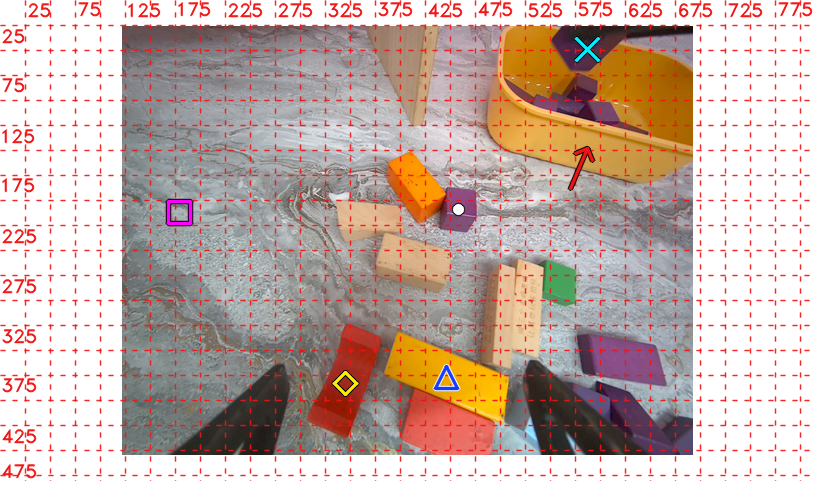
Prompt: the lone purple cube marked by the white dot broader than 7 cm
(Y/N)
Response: N

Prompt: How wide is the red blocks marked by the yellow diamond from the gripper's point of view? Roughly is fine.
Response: 3 cm

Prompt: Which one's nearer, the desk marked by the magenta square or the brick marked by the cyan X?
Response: the brick

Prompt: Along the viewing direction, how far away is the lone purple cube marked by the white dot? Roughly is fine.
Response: 22 cm

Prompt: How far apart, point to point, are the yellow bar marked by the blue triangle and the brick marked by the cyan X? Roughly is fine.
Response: 24 cm

